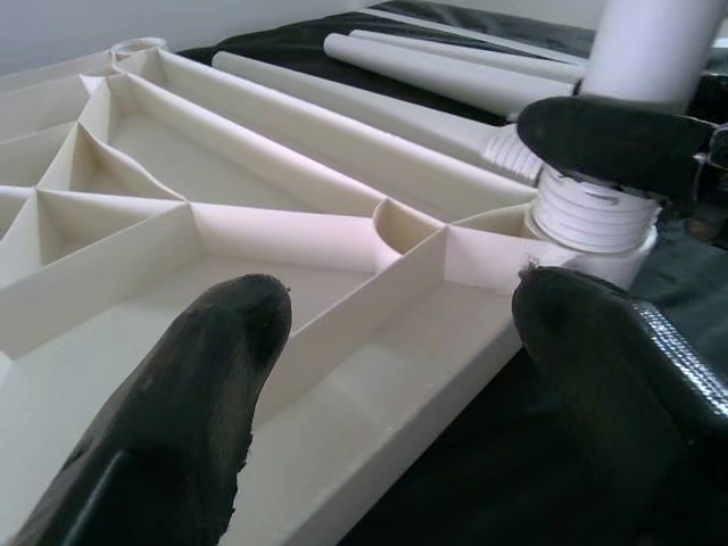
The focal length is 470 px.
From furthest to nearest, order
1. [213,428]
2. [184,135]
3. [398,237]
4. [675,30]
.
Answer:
[184,135] → [398,237] → [675,30] → [213,428]

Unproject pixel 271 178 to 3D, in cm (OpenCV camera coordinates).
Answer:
(-5.5, -5.3, 26.2)

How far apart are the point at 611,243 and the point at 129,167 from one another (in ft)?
0.833

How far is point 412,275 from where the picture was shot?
190 millimetres

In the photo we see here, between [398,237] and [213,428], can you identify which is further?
[398,237]

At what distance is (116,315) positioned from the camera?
195 millimetres

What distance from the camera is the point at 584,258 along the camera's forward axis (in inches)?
7.35

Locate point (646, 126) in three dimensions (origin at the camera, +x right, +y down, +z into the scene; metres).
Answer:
(0.091, -0.047, 0.148)

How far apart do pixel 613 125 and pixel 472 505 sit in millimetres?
136

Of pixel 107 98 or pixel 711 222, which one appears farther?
pixel 107 98

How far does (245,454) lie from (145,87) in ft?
1.143

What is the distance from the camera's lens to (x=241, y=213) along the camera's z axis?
20.6 cm

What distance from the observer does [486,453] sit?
0.164 m

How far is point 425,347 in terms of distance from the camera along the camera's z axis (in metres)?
0.172

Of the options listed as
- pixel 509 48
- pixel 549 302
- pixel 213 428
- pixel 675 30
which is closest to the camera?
pixel 213 428

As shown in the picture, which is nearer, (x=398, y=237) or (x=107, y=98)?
(x=398, y=237)

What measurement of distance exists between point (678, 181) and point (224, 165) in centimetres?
23.3

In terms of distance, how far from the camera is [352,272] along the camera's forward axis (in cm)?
20.3

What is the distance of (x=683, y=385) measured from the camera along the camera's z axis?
0.197 feet

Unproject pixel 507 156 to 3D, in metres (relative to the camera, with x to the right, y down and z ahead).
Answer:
(0.077, -0.062, 0.249)

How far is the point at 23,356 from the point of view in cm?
18.0

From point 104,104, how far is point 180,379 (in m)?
0.352

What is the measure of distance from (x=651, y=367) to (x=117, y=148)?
1.114 ft
